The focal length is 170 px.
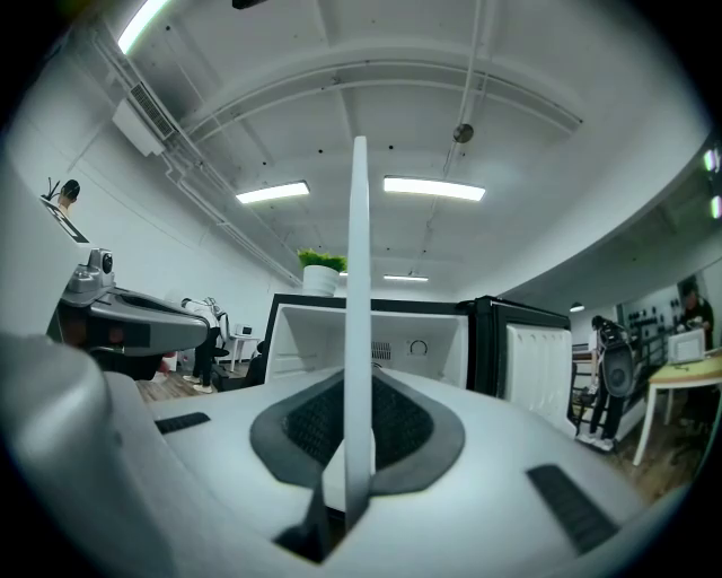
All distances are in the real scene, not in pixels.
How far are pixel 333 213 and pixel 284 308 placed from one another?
3733 millimetres

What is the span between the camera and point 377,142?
2005mm

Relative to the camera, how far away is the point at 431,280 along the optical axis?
5610 millimetres

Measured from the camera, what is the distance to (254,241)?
3.665m

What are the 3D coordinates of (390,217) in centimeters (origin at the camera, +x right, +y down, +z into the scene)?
(63.1, -144.7, 349.9)

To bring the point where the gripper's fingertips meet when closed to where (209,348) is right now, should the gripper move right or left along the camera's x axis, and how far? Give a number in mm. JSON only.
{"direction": "left", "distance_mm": 2356}

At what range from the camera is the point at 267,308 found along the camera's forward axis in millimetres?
4526

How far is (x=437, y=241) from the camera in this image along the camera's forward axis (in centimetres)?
404.0

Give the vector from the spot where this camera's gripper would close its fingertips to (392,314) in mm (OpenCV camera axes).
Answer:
(60, -1, 182)

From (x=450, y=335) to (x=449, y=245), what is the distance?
14.757 ft

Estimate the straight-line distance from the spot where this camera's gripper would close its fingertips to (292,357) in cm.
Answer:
34.0

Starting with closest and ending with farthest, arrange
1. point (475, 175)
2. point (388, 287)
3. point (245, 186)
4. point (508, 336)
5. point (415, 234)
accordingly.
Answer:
point (508, 336), point (475, 175), point (245, 186), point (415, 234), point (388, 287)

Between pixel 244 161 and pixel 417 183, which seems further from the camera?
pixel 244 161

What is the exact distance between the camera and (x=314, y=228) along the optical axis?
169.36 inches

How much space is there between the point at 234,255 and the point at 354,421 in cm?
448.7

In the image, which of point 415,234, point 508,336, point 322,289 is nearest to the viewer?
point 508,336

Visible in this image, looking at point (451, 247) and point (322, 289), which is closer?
point (322, 289)

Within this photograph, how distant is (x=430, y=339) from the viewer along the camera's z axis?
435 millimetres

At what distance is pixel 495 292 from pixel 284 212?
17.078 ft

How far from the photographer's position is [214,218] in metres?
2.506

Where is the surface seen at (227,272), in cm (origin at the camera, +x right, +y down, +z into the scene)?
(-298.3, -25.9, 320.1)

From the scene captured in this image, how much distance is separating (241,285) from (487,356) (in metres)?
4.617

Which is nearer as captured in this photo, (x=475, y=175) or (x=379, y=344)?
(x=379, y=344)

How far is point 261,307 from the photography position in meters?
4.256

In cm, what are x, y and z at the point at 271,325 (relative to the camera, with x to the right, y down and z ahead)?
(-20.0, 9.2, 34.5)

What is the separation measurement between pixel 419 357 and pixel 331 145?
2.877 meters

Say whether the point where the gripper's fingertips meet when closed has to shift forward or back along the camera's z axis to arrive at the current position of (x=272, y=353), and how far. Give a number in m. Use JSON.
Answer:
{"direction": "forward", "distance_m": 0.216}
